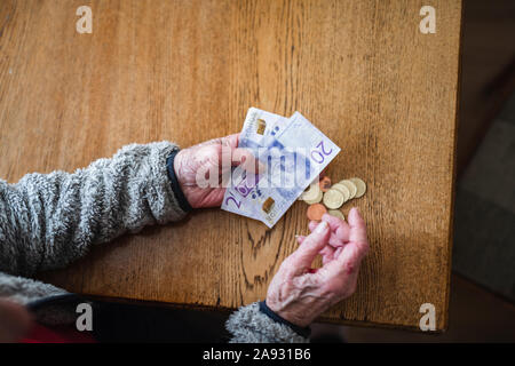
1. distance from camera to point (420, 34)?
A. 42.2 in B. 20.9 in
B
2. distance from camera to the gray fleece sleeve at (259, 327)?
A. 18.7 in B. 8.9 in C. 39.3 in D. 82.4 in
A
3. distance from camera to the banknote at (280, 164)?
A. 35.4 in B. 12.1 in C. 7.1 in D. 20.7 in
D
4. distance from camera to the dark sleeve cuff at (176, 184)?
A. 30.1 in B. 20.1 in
B
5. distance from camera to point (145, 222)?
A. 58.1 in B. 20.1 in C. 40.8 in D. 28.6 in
B
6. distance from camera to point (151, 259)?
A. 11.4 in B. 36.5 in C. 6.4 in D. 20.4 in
D
